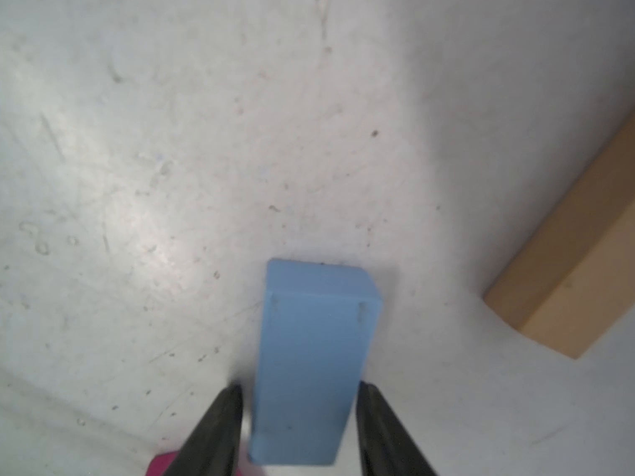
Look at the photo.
Compare the point at (x=468, y=447) with the point at (x=568, y=211): which one is closer to the camera?

the point at (x=568, y=211)

Is the point at (x=33, y=389) less than 4 cm out from the lens? Answer yes or no.

no

What distance separates the point at (x=363, y=291) from the point at (x=33, y=389)? A rough figure will do.

approximately 11 cm

what's the real distance the point at (x=103, y=403) to the point at (x=568, y=211)
A rough figure will do.

approximately 15 cm

distance from the point at (x=392, y=142) to the point at (x=349, y=374)? A rough figure will do.

approximately 6 cm

